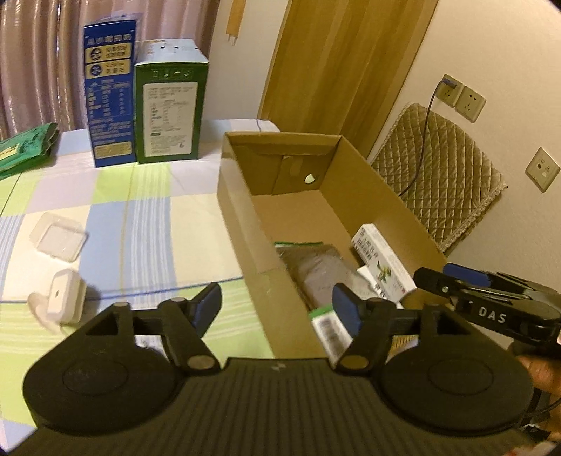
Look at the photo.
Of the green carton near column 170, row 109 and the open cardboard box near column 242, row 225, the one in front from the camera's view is the open cardboard box.
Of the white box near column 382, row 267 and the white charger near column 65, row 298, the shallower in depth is the white charger.
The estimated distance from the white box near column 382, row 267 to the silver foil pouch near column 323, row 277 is 3.9 inches.
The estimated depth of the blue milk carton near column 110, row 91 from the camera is 12.7 inches.
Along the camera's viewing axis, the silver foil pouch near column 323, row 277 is 12.5 inches out.
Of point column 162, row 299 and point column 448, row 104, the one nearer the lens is point column 162, row 299.
